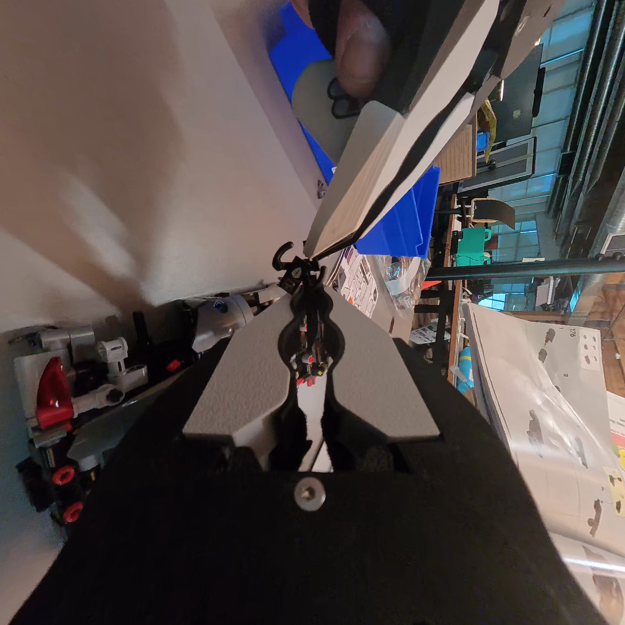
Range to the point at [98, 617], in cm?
Approximately 3.6 centimeters.

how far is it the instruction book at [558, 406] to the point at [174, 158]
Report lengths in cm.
Approximately 47.6 centimeters.

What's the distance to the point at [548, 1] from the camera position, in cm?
Approximately 10.0 centimeters.

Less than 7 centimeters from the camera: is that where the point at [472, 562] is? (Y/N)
Y.

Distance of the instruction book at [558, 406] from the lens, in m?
Approximately 0.326 meters.

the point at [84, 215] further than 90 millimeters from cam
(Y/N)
Y.

